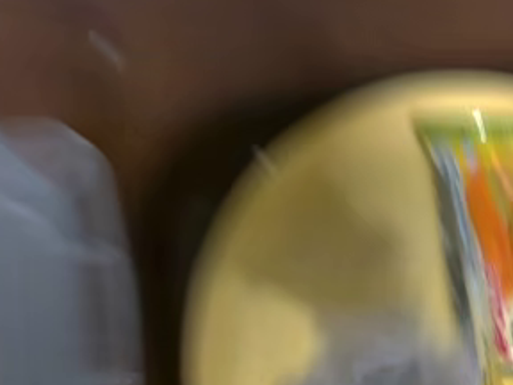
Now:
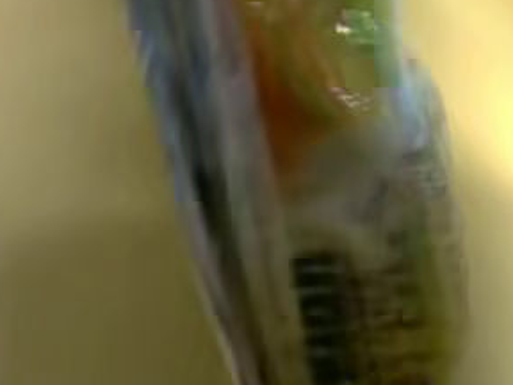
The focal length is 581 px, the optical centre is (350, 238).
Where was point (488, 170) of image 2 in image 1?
out of view
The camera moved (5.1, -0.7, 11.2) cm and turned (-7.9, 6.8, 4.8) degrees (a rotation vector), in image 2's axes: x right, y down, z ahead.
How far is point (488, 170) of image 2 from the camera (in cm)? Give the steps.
Match in image 1: out of view, so can't triangulate
Depth by eye ≈ 10.8 cm
